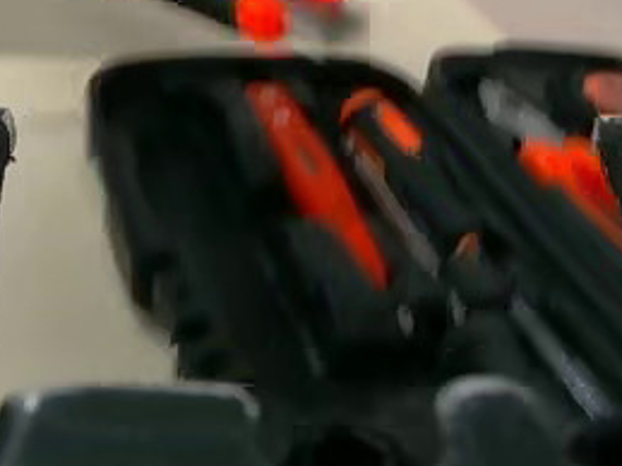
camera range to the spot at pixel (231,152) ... 339 mm
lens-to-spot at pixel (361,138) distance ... 359 mm
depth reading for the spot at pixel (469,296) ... 312 mm
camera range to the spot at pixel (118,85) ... 338 mm
